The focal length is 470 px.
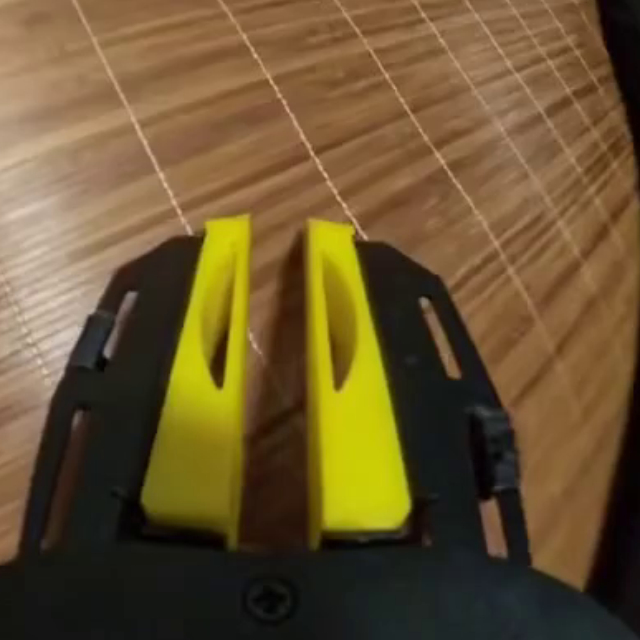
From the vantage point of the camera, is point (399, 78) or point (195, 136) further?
point (399, 78)

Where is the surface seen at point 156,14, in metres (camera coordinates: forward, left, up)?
(0.265, 0.112, 0.211)

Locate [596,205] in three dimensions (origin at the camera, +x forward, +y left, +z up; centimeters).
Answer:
(43.7, -29.4, 10.8)

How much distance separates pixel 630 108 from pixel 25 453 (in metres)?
0.73

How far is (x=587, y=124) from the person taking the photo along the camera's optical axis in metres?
0.47

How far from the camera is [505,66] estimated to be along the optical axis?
0.41 metres

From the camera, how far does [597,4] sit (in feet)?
1.89

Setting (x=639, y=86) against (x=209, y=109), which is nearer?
(x=209, y=109)

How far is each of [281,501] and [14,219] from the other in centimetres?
21.3

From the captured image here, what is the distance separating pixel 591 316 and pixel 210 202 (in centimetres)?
35.2

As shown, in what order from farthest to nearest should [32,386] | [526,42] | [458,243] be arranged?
[526,42] > [458,243] > [32,386]

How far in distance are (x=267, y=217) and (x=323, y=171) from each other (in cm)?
5.6

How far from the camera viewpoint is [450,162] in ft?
1.15

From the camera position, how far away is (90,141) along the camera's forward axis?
235 millimetres

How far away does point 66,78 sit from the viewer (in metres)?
0.23

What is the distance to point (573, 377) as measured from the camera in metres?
0.37

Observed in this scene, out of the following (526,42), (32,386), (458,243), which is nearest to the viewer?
(32,386)

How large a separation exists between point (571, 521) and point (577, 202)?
0.29 metres

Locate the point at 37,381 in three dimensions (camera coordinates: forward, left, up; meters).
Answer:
(0.208, 0.140, -0.035)

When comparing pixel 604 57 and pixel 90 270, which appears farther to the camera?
pixel 604 57

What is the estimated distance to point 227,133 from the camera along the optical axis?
0.901 feet

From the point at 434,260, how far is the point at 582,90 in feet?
1.22

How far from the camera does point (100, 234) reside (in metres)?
0.23
